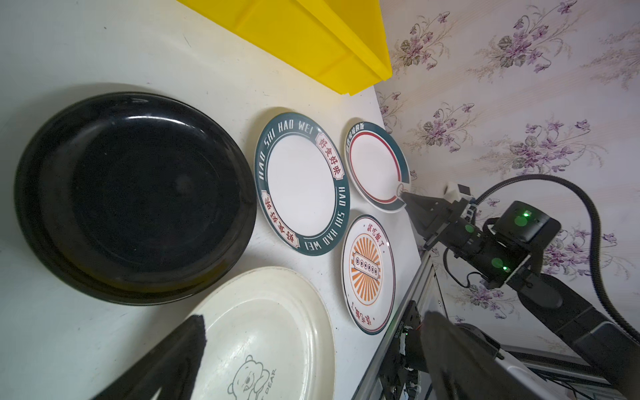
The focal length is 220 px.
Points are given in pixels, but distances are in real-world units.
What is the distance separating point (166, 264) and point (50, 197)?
0.07 m

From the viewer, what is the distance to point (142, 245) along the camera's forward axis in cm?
16.4

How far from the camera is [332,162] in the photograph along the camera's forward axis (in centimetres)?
36.2

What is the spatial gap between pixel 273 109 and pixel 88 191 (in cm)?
20.5

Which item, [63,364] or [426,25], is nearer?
[63,364]

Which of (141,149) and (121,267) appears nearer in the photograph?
(121,267)

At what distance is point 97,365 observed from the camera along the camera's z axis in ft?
0.47

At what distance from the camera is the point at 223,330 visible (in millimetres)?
201

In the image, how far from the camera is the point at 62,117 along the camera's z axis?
5.51 inches

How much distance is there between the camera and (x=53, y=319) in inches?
5.22

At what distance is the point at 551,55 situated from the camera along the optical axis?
1.509ft

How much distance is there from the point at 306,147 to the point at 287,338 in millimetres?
225

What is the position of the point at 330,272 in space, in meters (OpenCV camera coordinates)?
(0.021, 0.102, 0.329)

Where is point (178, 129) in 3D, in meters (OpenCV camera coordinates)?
(-0.117, -0.054, 0.191)

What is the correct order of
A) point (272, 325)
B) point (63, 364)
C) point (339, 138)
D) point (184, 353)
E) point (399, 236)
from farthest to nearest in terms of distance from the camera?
point (399, 236) → point (339, 138) → point (272, 325) → point (63, 364) → point (184, 353)

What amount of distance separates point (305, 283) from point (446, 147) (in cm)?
55.1

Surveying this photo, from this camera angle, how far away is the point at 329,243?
0.32m
